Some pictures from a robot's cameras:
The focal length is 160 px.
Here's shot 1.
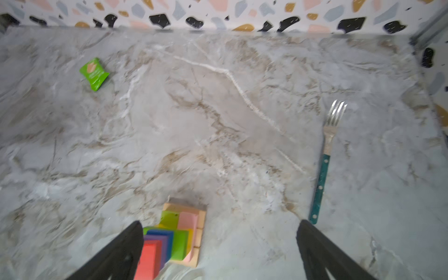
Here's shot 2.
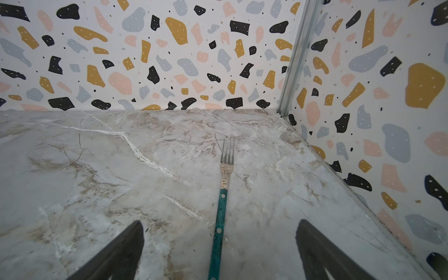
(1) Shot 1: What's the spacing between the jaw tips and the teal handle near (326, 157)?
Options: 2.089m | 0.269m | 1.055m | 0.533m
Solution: 0.269m
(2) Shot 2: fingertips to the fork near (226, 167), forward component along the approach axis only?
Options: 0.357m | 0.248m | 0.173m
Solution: 0.173m
